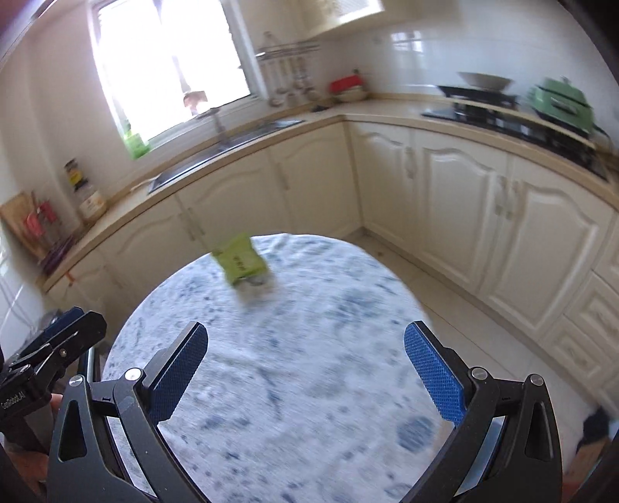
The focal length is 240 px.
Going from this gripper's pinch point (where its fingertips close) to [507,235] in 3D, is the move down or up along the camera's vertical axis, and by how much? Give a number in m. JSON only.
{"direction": "up", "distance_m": 0.100}

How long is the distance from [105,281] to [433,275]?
1547 millimetres

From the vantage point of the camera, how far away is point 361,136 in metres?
0.99

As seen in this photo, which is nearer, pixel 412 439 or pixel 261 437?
pixel 412 439

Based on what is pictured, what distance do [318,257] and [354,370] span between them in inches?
7.93

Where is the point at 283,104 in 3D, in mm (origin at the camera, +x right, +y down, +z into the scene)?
(-131, -974, 1344)

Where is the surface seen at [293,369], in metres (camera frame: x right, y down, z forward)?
(-0.012, 0.136, 0.258)

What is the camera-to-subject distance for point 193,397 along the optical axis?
0.815 feet

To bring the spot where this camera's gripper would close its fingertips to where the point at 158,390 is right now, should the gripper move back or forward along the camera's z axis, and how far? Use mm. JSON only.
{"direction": "back", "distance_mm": 67}

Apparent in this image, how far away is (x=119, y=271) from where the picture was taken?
2.630 ft

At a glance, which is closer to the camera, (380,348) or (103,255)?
(380,348)

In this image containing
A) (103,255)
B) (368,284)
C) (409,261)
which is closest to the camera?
(368,284)

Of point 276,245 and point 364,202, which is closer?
point 276,245

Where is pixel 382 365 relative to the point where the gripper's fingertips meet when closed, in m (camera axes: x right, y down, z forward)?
(0.085, 0.086, 0.104)

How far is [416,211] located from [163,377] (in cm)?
108.2

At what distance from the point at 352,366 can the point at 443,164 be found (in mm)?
782

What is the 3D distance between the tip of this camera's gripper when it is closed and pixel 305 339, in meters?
0.17

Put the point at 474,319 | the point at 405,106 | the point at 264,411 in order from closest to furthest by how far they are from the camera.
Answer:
the point at 264,411, the point at 474,319, the point at 405,106

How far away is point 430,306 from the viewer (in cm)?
97.9

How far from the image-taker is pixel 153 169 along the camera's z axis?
113.3 cm

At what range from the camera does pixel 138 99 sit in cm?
94.5

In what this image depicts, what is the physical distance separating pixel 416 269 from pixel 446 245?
0.28 metres

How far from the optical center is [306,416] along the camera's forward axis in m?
0.21

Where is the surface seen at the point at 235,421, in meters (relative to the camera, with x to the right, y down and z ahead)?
(-0.079, 0.193, 0.219)

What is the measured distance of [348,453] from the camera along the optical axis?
0.553 ft

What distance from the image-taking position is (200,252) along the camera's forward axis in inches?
38.78

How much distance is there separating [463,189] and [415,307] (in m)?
0.66
